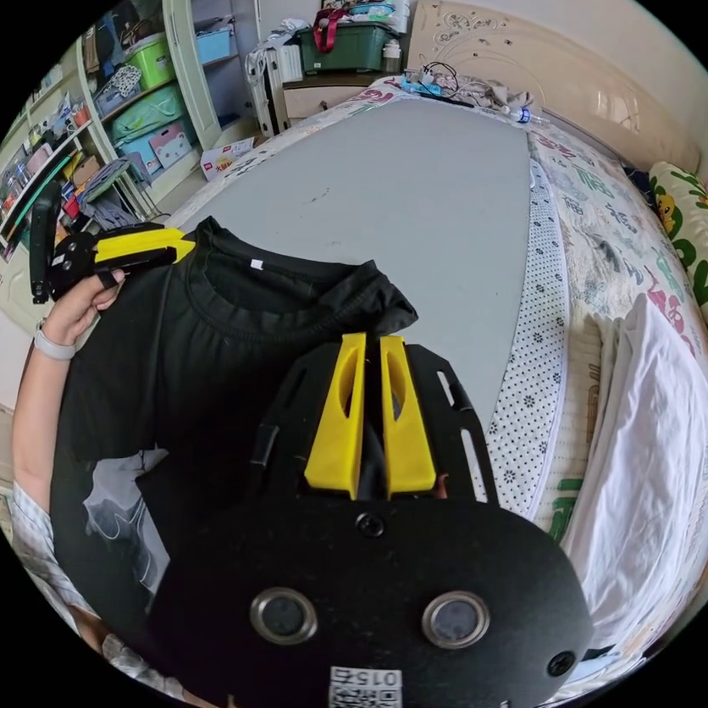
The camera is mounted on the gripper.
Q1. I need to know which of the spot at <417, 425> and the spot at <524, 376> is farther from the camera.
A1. The spot at <524, 376>

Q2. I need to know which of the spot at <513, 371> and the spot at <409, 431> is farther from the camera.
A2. The spot at <513, 371>

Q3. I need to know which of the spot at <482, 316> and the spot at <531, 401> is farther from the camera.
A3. The spot at <482, 316>

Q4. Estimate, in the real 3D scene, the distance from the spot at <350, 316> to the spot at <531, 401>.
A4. 18.3 centimetres

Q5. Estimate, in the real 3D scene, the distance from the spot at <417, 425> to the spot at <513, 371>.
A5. 17.3 centimetres

